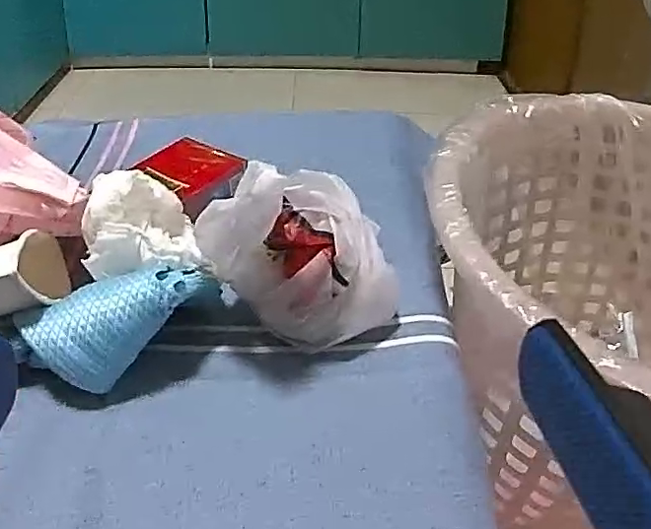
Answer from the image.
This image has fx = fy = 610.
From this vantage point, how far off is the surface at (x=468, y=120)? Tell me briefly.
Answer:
The z-distance from the camera to the surface at (x=468, y=120) is 34.7 cm.
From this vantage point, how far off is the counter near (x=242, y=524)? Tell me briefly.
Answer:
The z-distance from the camera to the counter near (x=242, y=524) is 20.8 cm.
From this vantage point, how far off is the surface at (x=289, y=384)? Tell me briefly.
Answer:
The z-distance from the camera to the surface at (x=289, y=384) is 26.2 cm.
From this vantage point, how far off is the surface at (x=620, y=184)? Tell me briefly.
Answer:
The z-distance from the camera to the surface at (x=620, y=184) is 39.7 cm.
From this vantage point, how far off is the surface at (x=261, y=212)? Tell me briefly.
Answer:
The z-distance from the camera to the surface at (x=261, y=212) is 21.8 cm.
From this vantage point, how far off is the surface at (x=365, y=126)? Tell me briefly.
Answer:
The z-distance from the camera to the surface at (x=365, y=126) is 45.0 cm.
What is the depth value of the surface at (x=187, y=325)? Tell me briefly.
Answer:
The distance between the lens and the surface at (x=187, y=325) is 28.7 cm.
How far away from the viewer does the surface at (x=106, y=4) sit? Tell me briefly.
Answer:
Relative to the camera, the surface at (x=106, y=4) sits at a depth of 149.8 cm.
